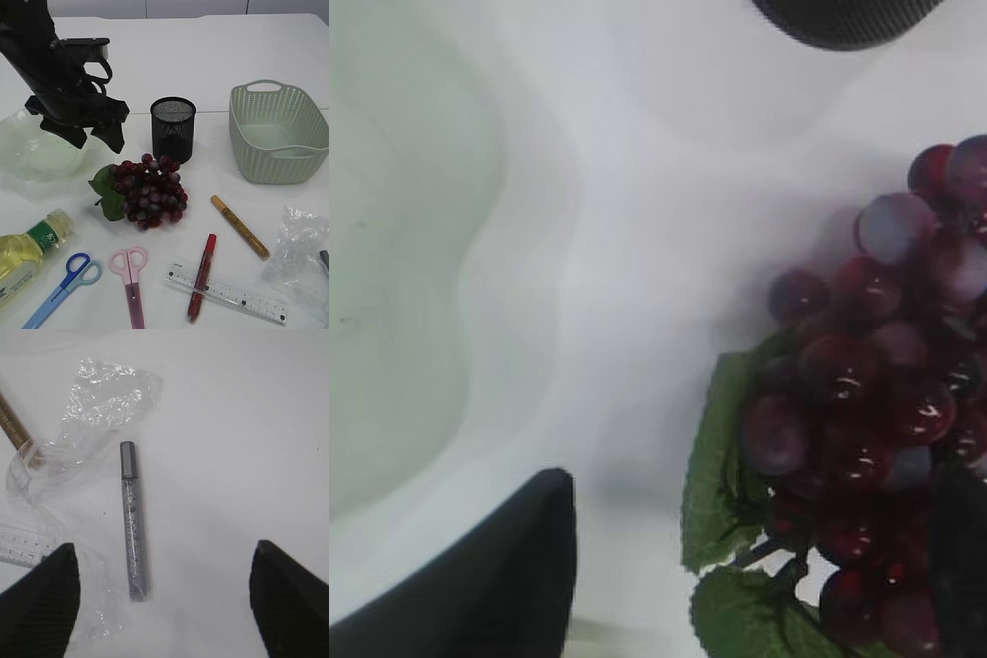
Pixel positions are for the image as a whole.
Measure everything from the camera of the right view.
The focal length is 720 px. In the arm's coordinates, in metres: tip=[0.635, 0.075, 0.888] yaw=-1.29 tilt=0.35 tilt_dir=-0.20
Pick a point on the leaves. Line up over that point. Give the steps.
Leaves: pixel (724, 514)
Where the gripper would land: (713, 446)
Offset right in the picture ≈ 0.004 m
Offset up in the picture ≈ -0.019 m
Picture right, in the arm's axes = (cos(yaw), sin(yaw)) = (cos(-1.29), sin(-1.29)) = (0.277, -0.961)
Picture up, in the arm's axes = (-sin(yaw), cos(yaw)) = (0.961, 0.277)
Move = offset right · picture right + offset up · picture up = 0.004 · (0.277, -0.961) + (-0.019) · (0.961, 0.277) = (-0.017, -0.009) m
Target = tip + move = (0.635, 0.075) + (-0.017, -0.009) = (0.618, 0.066) m
Distance to move = √((-0.017)² + (-0.009)²) = 0.019 m
Lined up before the move (within 0.02 m)? 0.019 < 0.02, so yes
